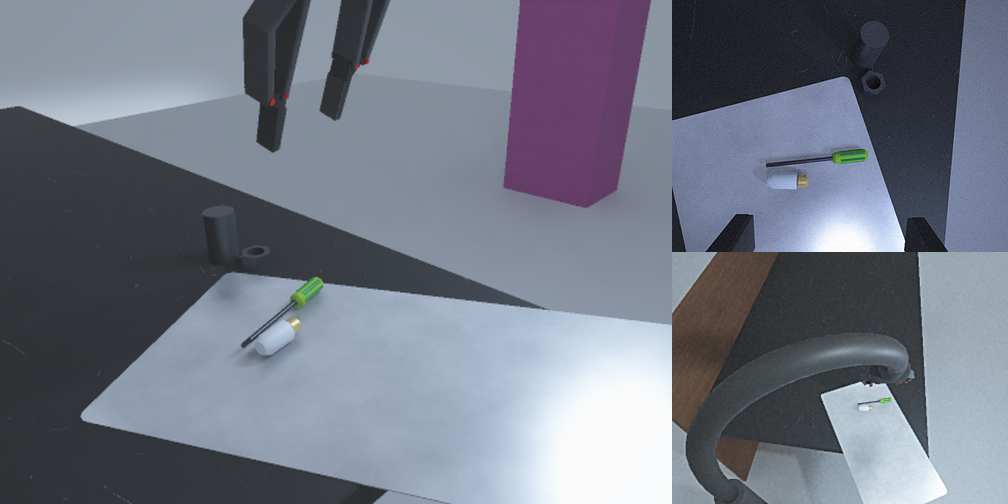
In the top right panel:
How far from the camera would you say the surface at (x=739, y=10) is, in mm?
321 mm
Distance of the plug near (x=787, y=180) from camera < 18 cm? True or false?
false
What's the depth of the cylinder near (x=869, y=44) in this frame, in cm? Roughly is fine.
27 cm
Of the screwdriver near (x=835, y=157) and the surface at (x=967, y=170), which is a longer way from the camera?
the surface at (x=967, y=170)
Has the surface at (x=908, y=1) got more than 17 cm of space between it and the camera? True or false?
true
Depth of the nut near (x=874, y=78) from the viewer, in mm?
322 mm
